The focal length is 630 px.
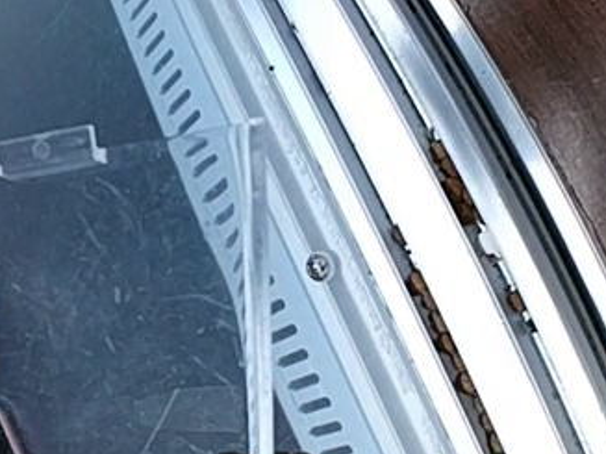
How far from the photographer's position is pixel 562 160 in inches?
7.01

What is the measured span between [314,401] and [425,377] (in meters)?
0.053

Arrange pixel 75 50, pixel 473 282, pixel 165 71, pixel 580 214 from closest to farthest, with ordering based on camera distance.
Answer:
pixel 580 214 < pixel 473 282 < pixel 165 71 < pixel 75 50

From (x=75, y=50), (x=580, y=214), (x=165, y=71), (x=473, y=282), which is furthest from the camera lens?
(x=75, y=50)

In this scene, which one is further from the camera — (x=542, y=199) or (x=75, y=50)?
(x=75, y=50)

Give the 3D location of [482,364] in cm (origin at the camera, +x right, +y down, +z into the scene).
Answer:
(6.0, 4.7, 20.4)

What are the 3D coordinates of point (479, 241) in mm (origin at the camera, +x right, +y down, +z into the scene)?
(58, 6, 202)

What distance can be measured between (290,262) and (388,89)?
0.078 meters

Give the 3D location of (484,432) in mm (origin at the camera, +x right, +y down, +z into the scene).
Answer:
(64, 74, 211)

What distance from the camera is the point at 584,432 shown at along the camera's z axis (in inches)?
7.28

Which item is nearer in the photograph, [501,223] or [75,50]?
[501,223]

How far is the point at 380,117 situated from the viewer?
0.702 ft

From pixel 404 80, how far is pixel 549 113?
5.2 centimetres

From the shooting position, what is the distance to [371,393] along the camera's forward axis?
0.232m

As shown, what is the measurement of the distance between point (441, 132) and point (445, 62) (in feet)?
0.076

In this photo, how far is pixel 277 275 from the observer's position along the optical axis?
251mm

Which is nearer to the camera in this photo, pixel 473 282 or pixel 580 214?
pixel 580 214

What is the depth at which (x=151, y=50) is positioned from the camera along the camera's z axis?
281mm

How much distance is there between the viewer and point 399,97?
21.0 cm

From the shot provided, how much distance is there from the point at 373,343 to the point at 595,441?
0.286 feet

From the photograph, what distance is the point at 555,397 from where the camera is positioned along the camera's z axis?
190 mm

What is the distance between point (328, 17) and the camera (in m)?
0.219

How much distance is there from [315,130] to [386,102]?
3.1 cm
